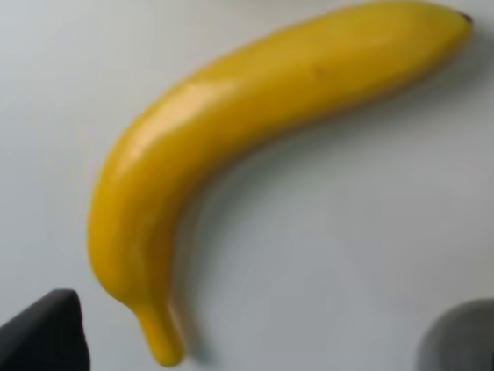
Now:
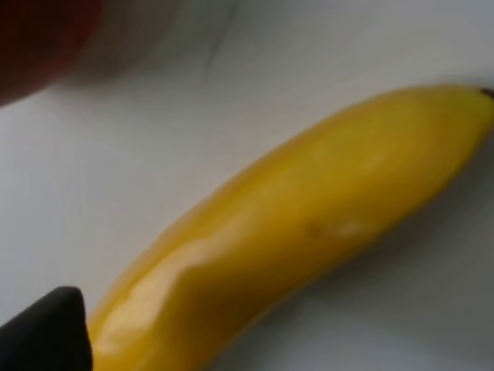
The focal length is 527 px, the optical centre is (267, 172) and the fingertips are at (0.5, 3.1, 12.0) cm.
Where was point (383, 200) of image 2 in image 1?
[368, 65]
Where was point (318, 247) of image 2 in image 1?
[317, 86]
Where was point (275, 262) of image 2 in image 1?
[284, 89]
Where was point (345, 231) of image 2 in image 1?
[338, 80]
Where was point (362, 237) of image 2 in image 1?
[348, 89]
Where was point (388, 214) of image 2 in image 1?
[369, 77]
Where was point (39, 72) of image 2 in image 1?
out of view
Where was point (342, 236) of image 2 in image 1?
[336, 83]
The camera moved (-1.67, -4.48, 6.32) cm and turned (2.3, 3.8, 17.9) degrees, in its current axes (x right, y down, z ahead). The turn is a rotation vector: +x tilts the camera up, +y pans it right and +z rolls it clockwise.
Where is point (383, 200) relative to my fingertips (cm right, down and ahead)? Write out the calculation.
Match in image 1: (368, 65)
Lens distortion: small
Without the rotation = (368, 65) rotated by (-2.3, -3.8, -17.9) degrees = (298, 67)
Disparity in y = 67 - 200 = -133 px
Pixels from centre = 67 - 172 = -105 px
Depth = (focal length × move down - pixels from centre × move ahead) / disparity = (527 × (-4.48) - (-105) × 6.32) / (-133) = (-2360.96 - (-663.6)) / (-133) = -1697.36 / (-133) = 12.8 cm
Right of the camera = (x - centre x) × depth / focal length = (383 - 267) × 12.8 / 527 = 2.8 cm
Down from the camera = (y - centre y) × depth / focal length = (200 - 172) × 12.8 / 527 = 0.7 cm
Offset = (right, down, depth) - fingertips = (2.8, 0.7, 12.8) - (0.5, 3.1, 12.0) = (2.3, -2.4, 0.8) cm
Between the fingers? no
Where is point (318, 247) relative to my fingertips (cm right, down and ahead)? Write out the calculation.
Match in image 1: (317, 86)
Lens distortion: small
Without the rotation = (317, 86) rotated by (-2.3, -3.8, -17.9) degrees = (257, 102)
Disparity in y = 102 - 247 = -145 px
Pixels from centre = 102 - 172 = -70 px
Depth = (focal length × move down - pixels from centre × move ahead) / disparity = (527 × (-4.48) - (-70) × 6.32) / (-145) = (-2360.96 - (-442.4)) / (-145) = -1918.56 / (-145) = 13.2 cm
Right of the camera = (x - centre x) × depth / focal length = (318 - 267) × 13.2 / 527 = 1.3 cm
Down from the camera = (y - centre y) × depth / focal length = (247 - 172) × 13.2 / 527 = 1.9 cm
Offset = (right, down, depth) - fingertips = (1.3, 1.9, 13.2) - (0.5, 3.1, 12.0) = (0.8, -1.2, 1.2) cm
Between the fingers? no
